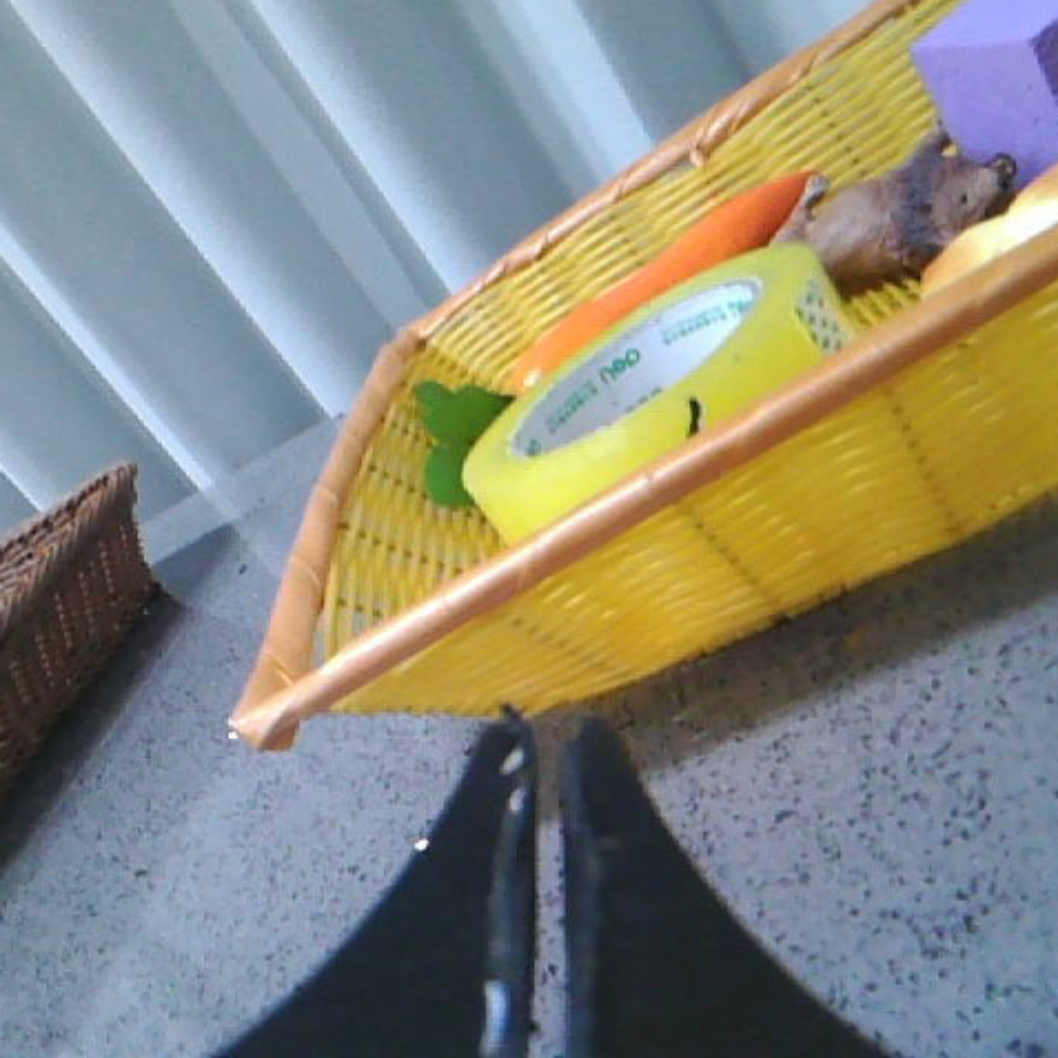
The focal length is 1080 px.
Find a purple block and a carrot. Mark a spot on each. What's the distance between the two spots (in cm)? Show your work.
Purple block: pixel (1056, 60), depth ≈ 30.9 cm
Carrot: pixel (668, 260), depth ≈ 41.4 cm
Difference across the image ≈ 10.1 cm
Depth difference = 41.4 - 30.9 = 10.5 cm
Distance = sqrt(difference across the image^2 + depth difference^2) = sqrt(10.1^2 + 10.5^2) = 14.6 cm
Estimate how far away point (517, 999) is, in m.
0.072
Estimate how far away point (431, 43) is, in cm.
64.7
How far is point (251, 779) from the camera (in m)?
0.370
